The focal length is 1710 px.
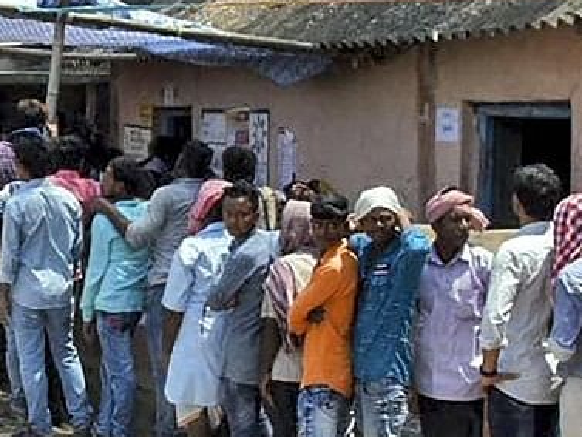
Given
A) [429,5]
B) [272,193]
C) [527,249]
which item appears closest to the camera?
[527,249]

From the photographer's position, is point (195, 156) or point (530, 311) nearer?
point (530, 311)

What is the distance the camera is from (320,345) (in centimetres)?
746

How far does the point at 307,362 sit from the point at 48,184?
2599 mm

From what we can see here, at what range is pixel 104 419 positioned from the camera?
9.49m

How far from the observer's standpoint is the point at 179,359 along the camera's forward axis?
8305 mm

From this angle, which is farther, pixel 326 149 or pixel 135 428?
pixel 326 149

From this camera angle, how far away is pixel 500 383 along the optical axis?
724cm

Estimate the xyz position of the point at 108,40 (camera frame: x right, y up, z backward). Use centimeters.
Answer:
(-137, 134, -1290)

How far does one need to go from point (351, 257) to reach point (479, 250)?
1.97 ft

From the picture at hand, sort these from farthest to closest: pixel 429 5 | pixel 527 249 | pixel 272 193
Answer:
1. pixel 429 5
2. pixel 272 193
3. pixel 527 249

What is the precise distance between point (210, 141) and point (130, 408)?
5.08 meters

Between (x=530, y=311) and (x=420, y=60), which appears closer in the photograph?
(x=530, y=311)

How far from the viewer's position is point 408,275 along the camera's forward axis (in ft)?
24.2

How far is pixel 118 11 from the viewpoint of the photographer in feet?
37.4

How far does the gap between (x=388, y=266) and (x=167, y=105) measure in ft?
26.6

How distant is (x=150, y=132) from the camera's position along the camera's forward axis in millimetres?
15557

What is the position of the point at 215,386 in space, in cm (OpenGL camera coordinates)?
(-36, -81, -821)

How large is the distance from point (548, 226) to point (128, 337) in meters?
3.01

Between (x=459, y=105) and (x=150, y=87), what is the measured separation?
5.13 meters

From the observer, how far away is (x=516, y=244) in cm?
711

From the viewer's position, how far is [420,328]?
7.54m

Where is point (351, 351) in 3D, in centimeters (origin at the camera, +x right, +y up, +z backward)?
(26, -57, -745)
